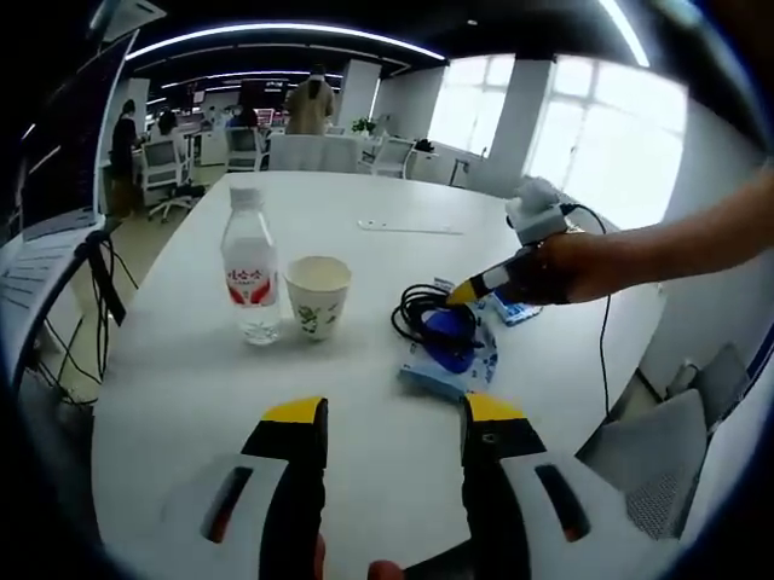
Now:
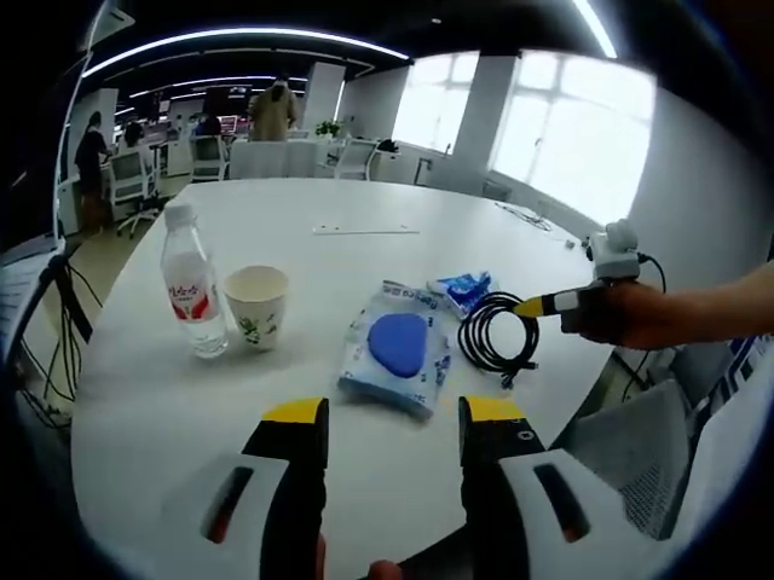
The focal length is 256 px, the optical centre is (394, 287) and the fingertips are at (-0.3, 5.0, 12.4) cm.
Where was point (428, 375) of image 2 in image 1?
[478, 371]
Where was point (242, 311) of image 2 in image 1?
[303, 299]
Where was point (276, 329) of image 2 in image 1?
[334, 319]
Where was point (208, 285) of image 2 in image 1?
[271, 271]
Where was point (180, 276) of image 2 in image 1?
[242, 259]
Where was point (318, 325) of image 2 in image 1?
[373, 318]
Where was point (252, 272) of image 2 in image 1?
[313, 262]
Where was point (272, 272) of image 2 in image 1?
[335, 263]
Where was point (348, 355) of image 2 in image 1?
[405, 349]
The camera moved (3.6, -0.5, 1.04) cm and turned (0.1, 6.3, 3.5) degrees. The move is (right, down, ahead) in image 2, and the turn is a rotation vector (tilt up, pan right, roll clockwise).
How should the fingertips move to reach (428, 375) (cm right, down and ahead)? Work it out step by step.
Match in image 1: (478, 371)
Lens distortion: too large to triangulate
Depth by eye ~ 28.2 cm
Right of the camera ~ 4.0 cm
Down from the camera ~ 10.1 cm
Offset = (right, down, depth) - fingertips = (4.0, 10.1, 28.2) - (-0.3, 5.0, 12.4) = (4.3, 5.1, 15.8) cm
Between the fingers? no
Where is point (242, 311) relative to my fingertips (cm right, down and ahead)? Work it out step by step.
Match in image 1: (303, 299)
Lens distortion: too large to triangulate
Depth by eye ~ 22.1 cm
Right of the camera ~ -15.1 cm
Down from the camera ~ 2.3 cm
Offset = (right, down, depth) - fingertips = (-15.1, 2.3, 22.1) - (-0.3, 5.0, 12.4) = (-14.8, -2.7, 9.7) cm
Between the fingers? no
